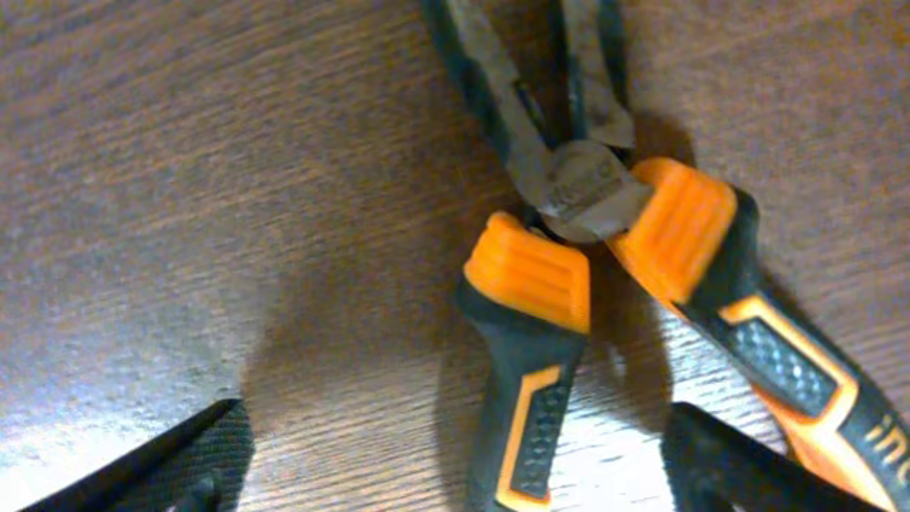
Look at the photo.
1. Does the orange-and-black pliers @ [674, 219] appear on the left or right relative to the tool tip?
Right
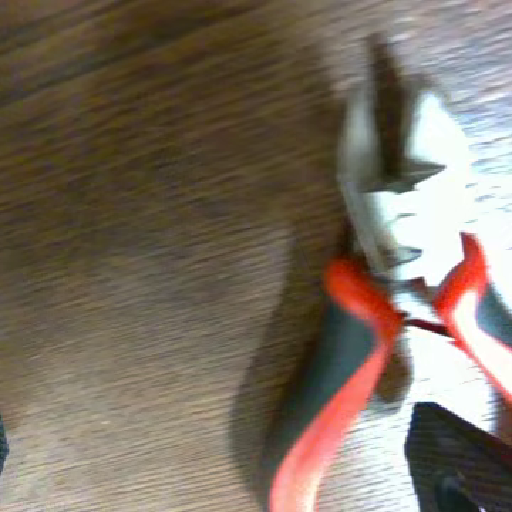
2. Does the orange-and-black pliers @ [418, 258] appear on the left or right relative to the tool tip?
Right
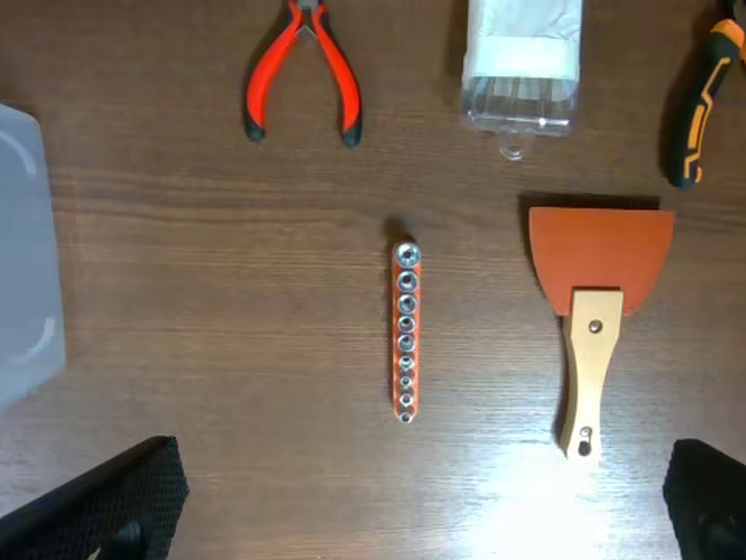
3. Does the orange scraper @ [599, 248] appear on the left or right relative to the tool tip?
Right
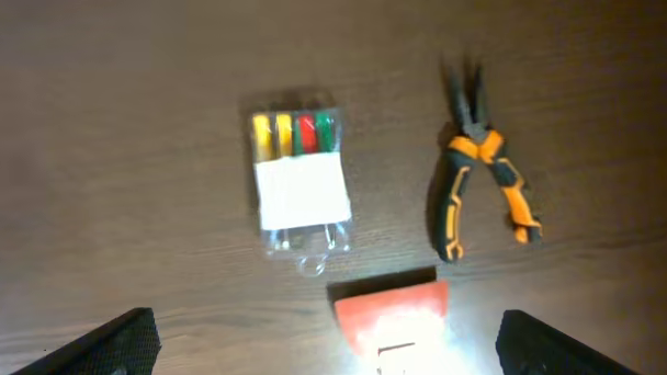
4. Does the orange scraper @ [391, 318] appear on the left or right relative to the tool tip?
Right
